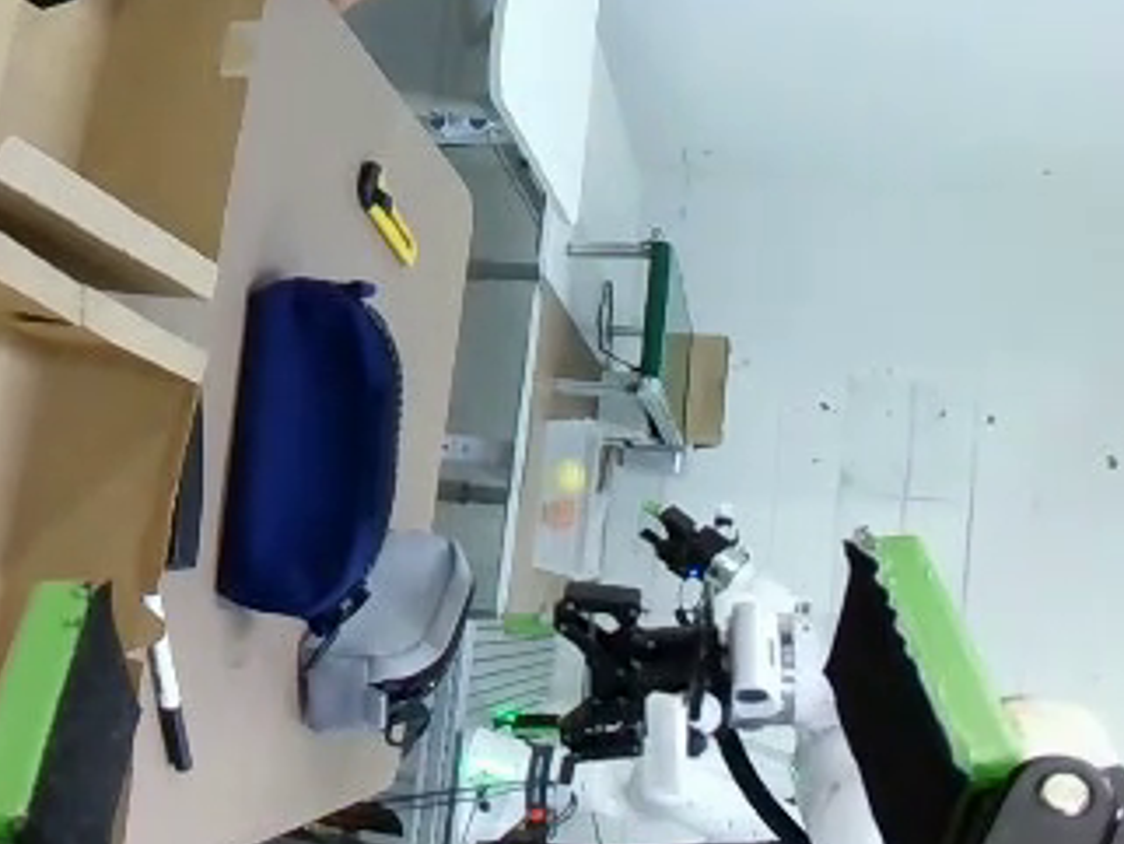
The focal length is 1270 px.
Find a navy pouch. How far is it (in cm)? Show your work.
Pixel: (323, 379)
Edge pixels: (296, 615), (331, 285)
Span in the image = √((331 - 296)² + (615 - 285)²) = 332 px
True span ≈ 21.3 cm
Depth = focal length × true span / span in the image = 1270 × 21.3 / 332 = 81.5 cm
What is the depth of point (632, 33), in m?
3.520
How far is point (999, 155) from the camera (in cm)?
367.9
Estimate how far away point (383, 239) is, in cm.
103.2
